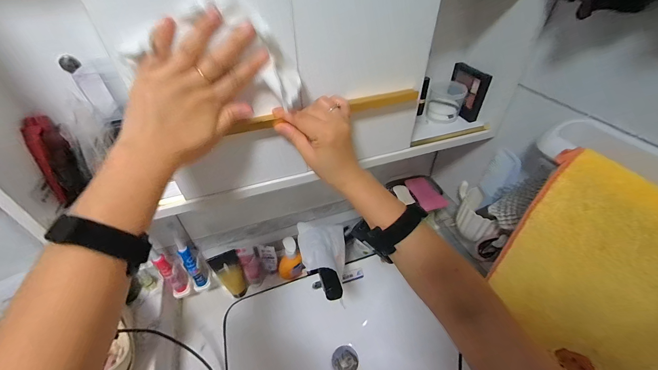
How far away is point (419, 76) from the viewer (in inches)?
14.82

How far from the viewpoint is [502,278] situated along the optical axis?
44.3cm

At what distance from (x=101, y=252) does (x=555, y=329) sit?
542 millimetres

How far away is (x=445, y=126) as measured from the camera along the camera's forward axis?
504 mm

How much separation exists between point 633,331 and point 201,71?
534 millimetres

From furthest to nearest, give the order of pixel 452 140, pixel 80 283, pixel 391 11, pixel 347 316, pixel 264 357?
pixel 347 316 → pixel 264 357 → pixel 452 140 → pixel 391 11 → pixel 80 283

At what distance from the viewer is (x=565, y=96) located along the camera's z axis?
14.99 inches

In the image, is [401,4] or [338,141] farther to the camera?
[401,4]

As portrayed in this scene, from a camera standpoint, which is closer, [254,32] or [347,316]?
[254,32]

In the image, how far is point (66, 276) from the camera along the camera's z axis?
196 millimetres

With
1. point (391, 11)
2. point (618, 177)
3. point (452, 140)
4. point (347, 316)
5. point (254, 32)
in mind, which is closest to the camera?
point (254, 32)

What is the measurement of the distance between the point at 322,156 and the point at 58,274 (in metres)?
0.24

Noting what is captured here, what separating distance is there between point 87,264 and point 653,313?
524 mm

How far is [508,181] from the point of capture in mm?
471

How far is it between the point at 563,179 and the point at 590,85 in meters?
0.13

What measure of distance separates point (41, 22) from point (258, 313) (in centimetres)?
57.6

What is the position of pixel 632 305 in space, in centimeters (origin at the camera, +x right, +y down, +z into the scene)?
(33.1, 13.1, 30.2)

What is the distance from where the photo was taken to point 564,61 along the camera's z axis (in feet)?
1.21

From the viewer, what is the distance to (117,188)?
22.5 centimetres

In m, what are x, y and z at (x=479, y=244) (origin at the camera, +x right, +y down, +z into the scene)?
(0.295, 0.118, 0.544)

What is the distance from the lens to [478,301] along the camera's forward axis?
10.94 inches

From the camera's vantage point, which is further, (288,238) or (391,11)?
(288,238)

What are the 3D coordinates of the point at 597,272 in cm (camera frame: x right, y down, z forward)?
(31.6, 10.3, 32.5)
